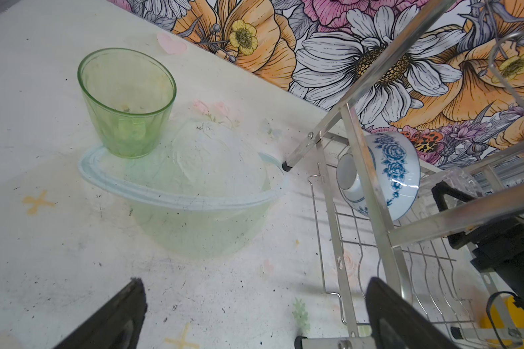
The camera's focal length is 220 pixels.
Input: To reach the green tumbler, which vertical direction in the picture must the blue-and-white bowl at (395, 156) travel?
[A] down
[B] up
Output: [B] up
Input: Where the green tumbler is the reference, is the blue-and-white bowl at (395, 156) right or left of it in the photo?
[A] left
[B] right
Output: [B] right
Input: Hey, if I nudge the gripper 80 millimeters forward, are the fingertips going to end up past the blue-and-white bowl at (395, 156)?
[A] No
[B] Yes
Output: [A] No
